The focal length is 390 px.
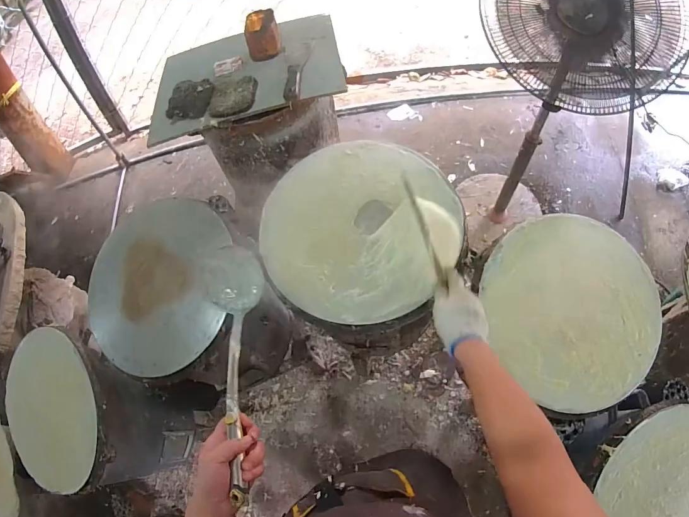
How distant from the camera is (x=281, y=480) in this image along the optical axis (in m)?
1.303

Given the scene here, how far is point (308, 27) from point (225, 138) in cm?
36.8

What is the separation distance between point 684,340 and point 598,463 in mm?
459

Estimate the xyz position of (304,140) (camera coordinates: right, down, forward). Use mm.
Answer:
(-102, -280, 901)

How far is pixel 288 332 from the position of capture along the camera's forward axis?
1.160 metres

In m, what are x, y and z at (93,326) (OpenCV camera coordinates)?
(-0.575, 0.155, 0.727)

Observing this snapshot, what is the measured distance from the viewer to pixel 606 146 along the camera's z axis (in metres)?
1.709

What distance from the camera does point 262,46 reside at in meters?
0.794

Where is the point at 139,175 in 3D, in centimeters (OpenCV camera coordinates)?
(-114.5, -42.5, 187.0)

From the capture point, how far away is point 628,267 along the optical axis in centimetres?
62.1

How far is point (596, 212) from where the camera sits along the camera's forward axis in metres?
1.572

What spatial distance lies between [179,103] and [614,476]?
1.164 m

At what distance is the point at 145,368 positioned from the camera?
26.38 inches

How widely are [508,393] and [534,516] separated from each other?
0.178 meters

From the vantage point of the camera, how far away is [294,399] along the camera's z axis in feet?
4.608

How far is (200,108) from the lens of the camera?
2.595 feet

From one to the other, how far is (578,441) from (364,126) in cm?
162.0

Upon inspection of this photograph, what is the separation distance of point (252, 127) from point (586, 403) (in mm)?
870
